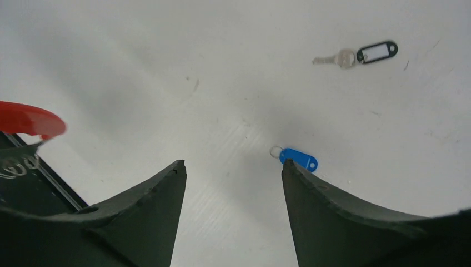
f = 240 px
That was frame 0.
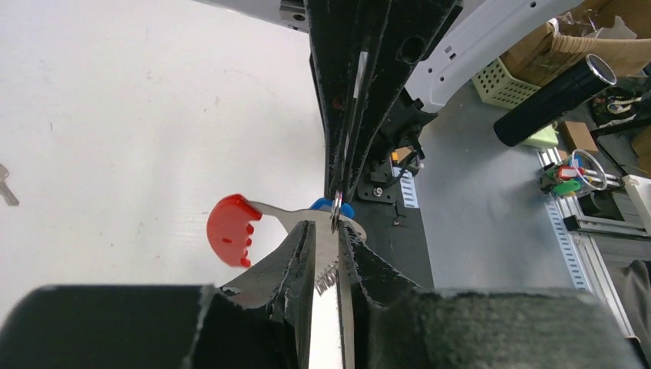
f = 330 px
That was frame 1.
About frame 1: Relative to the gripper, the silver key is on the left.
